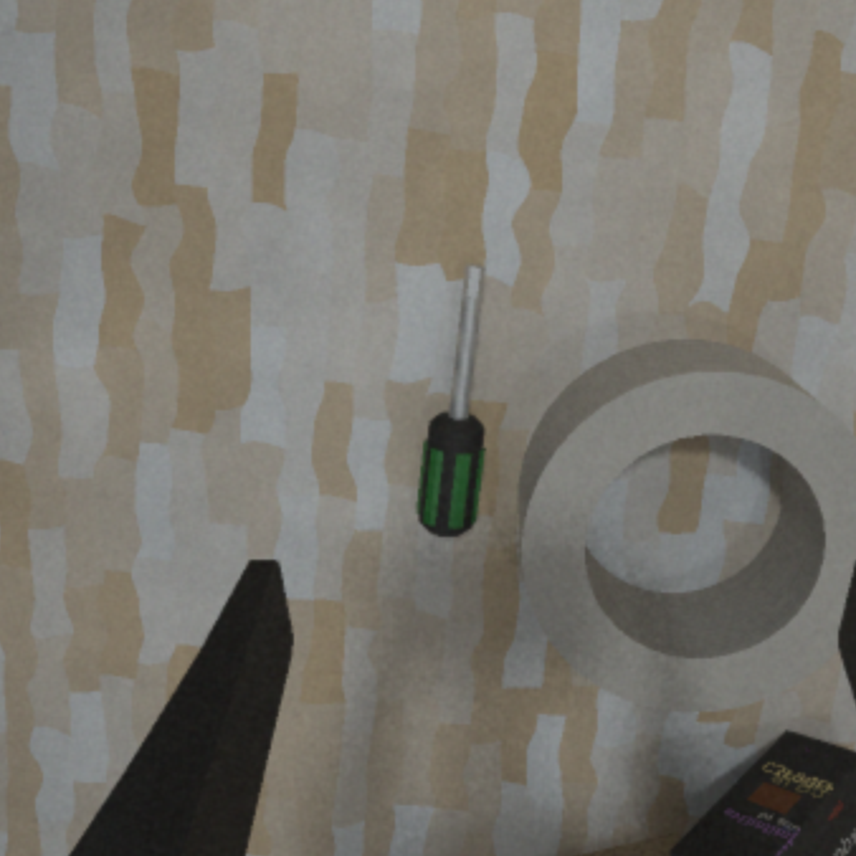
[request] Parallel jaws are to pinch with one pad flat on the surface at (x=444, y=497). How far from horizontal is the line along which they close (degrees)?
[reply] 82
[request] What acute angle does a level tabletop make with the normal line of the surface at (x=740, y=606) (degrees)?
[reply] 0
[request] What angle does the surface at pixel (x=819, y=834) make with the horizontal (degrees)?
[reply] 42
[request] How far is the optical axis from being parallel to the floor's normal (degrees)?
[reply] 17
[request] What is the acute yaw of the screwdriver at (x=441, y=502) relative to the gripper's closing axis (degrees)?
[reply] 82
